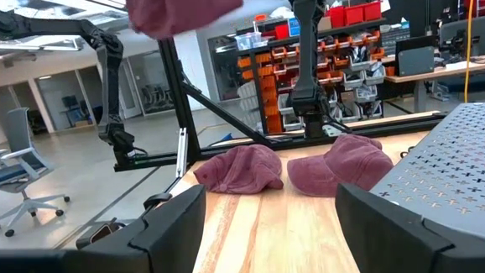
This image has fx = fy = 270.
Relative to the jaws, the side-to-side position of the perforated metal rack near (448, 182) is 15 cm right.
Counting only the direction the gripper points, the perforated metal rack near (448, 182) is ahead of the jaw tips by 9 cm.
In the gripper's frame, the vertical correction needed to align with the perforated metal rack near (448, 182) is 4 cm down.
